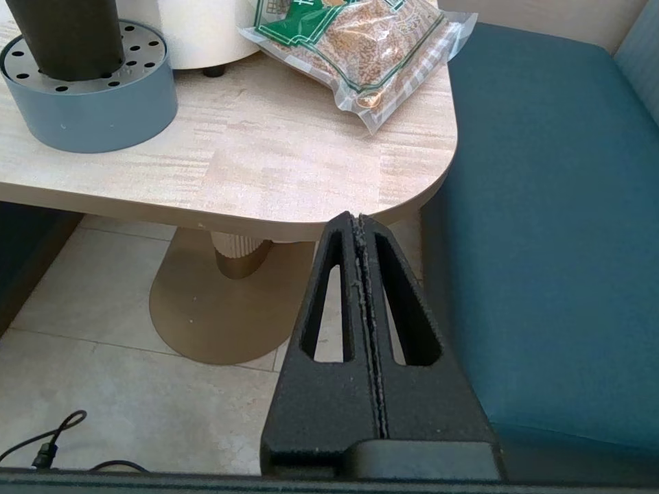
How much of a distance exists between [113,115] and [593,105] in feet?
3.443

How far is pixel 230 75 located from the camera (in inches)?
16.15

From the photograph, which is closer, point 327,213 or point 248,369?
point 327,213

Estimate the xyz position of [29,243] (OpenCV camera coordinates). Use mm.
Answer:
(-668, -8, 948)

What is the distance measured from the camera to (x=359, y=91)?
0.365m

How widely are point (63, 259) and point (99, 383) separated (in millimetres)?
370

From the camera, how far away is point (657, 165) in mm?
881

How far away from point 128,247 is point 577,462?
1.041 metres

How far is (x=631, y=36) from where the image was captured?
116.0 centimetres

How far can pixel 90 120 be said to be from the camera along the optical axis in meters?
0.304

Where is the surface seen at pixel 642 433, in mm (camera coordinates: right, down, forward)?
(383, 228, 546)

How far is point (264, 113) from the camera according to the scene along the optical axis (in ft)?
1.218

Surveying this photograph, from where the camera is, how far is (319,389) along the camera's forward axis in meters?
0.078

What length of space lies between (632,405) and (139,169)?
0.629 m

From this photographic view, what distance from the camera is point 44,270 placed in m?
1.025

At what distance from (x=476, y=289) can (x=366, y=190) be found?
39.8 cm

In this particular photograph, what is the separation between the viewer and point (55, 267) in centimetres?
106.3

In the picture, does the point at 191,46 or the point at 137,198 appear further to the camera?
the point at 191,46

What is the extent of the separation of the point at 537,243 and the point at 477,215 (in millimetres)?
104

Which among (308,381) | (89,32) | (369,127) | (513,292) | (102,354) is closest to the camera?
(308,381)

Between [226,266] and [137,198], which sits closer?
[137,198]

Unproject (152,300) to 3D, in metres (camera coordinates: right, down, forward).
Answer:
(-0.419, 0.128, 1.019)

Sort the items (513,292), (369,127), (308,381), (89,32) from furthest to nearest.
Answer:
(513,292) → (369,127) → (89,32) → (308,381)
